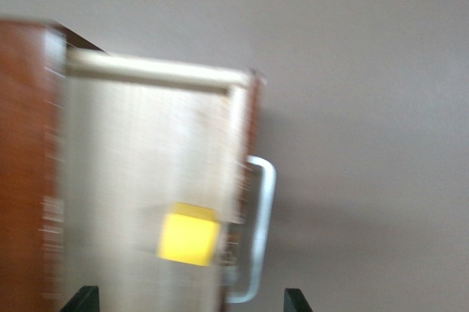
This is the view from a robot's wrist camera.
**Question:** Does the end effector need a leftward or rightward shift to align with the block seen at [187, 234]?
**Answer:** The block seen at [187, 234]? left.

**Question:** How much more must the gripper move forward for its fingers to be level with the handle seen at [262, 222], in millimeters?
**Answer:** Around 314 mm forward.

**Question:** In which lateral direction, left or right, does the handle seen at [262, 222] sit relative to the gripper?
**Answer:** Easy: right.

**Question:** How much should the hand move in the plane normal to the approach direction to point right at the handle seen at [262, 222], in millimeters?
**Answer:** The gripper should go 87 mm right and 36 mm down.

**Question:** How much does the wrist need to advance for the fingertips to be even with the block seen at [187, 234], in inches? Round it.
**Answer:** The block seen at [187, 234] is 6 in ahead.

